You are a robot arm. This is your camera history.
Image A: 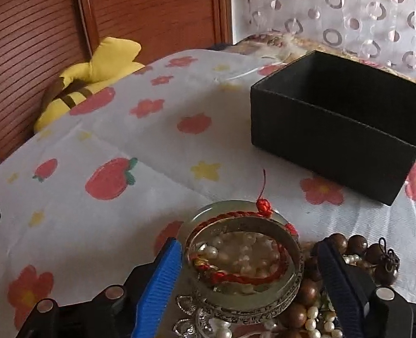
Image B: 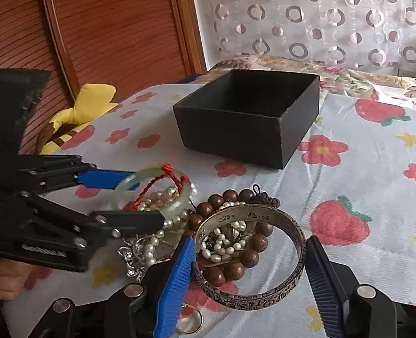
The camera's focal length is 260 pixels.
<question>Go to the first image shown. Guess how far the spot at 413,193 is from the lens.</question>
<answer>15.4 centimeters</answer>
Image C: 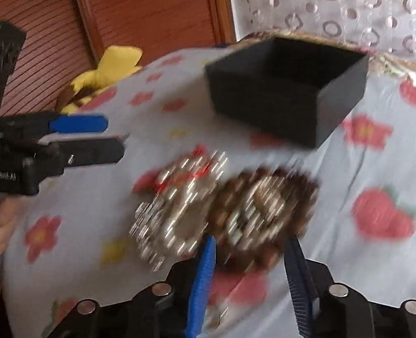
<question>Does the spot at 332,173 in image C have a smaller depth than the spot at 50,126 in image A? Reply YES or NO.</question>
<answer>YES</answer>
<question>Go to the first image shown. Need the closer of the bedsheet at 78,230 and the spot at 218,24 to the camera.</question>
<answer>the bedsheet at 78,230</answer>
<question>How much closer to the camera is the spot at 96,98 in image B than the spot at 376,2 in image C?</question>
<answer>53.4 centimeters</answer>
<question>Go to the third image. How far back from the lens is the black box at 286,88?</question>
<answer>17.9 centimeters</answer>
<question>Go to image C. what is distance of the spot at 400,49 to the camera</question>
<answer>134.5 centimeters</answer>
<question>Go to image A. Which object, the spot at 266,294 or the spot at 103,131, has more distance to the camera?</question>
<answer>the spot at 103,131</answer>
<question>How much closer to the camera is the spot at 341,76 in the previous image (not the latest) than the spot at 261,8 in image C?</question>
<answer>79.0 centimeters</answer>
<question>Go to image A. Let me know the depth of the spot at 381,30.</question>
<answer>132.3 centimeters</answer>
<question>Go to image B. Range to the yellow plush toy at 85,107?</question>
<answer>70.0 centimeters</answer>
